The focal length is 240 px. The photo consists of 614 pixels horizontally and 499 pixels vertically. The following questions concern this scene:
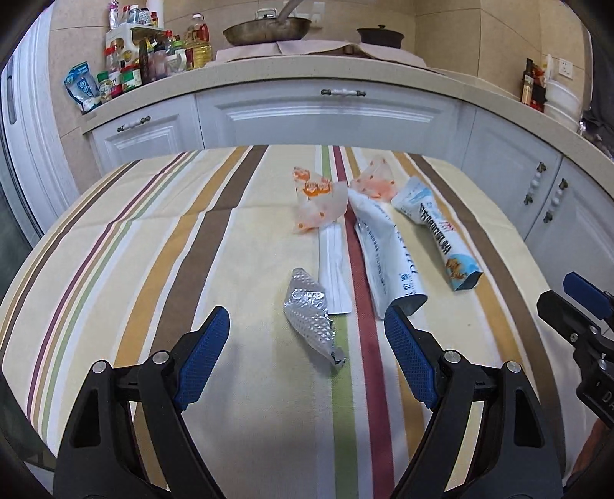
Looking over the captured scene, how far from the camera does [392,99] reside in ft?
1.784

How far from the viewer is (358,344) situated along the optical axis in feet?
0.458

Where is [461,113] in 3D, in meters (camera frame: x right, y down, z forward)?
(0.504, -0.443, 0.563)

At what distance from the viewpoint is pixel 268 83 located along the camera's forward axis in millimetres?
491

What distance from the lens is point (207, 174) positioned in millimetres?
320

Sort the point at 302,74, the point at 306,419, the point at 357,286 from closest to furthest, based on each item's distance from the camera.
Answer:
the point at 306,419 < the point at 357,286 < the point at 302,74

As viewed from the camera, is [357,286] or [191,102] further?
[191,102]

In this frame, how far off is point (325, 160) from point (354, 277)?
0.230 meters

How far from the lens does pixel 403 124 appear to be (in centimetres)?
60.1

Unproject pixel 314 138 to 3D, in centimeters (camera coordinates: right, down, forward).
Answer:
(1.6, -30.4, 61.1)

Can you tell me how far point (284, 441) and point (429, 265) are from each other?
174 millimetres

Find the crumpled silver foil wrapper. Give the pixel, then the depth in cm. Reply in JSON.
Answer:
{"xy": [311, 315], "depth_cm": 13.7}

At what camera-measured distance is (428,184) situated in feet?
0.980

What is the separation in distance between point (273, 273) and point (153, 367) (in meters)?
0.126

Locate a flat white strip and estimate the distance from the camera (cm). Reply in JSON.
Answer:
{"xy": [333, 269], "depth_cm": 17.2}

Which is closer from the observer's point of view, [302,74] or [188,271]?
[188,271]

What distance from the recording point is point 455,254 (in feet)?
0.528

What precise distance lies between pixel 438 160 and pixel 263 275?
396 millimetres

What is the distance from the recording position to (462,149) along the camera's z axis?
61.7cm
